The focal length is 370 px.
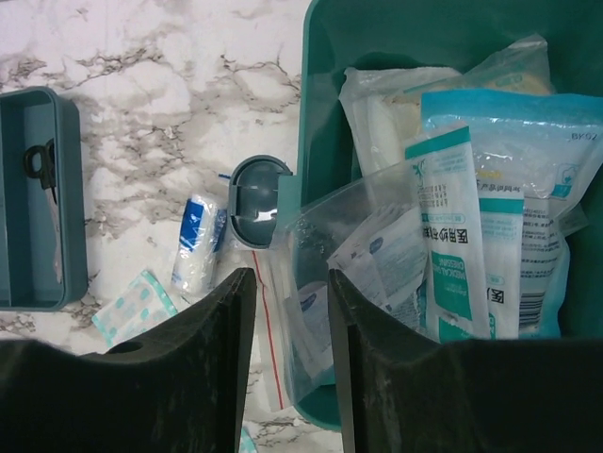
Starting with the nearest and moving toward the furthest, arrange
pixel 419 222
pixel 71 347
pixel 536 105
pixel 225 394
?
pixel 225 394 → pixel 536 105 → pixel 419 222 → pixel 71 347

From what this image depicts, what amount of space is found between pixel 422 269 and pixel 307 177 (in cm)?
8.7

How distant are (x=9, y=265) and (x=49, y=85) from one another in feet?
0.622

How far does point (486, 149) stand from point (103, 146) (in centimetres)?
34.4

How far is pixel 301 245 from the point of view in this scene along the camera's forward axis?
0.182 m

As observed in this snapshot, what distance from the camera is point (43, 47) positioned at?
38.2 centimetres

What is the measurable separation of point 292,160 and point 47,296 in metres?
0.300

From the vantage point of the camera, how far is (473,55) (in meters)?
0.233

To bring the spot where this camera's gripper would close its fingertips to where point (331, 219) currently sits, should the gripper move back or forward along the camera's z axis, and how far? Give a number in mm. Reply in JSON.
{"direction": "forward", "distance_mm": 47}

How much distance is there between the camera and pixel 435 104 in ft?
0.622

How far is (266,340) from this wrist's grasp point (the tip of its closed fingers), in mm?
189

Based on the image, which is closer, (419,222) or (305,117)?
(305,117)

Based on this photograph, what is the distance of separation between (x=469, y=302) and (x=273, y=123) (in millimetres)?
211

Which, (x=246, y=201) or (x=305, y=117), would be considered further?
(x=246, y=201)

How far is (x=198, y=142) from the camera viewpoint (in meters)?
0.334

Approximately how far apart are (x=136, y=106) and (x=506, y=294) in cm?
34.7

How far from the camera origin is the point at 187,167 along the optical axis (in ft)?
1.106

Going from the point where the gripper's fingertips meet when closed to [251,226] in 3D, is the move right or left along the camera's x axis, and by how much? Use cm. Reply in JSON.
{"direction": "left", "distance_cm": 2.3}

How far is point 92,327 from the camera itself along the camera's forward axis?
37.2 centimetres

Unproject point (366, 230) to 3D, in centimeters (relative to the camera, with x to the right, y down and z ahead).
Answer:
(3.5, 0.1, 20.4)

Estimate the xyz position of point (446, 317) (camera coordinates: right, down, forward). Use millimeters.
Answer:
(78, 49, 203)

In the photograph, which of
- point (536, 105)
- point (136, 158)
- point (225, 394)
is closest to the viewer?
point (225, 394)

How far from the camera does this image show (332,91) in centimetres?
22.4

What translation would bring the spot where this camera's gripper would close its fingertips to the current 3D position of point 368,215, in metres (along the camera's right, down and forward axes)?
(0.041, -0.027, 0.055)

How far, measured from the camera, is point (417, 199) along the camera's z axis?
205 mm

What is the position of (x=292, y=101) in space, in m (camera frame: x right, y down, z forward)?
(-0.010, -0.107, 0.309)

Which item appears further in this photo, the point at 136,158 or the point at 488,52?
the point at 136,158
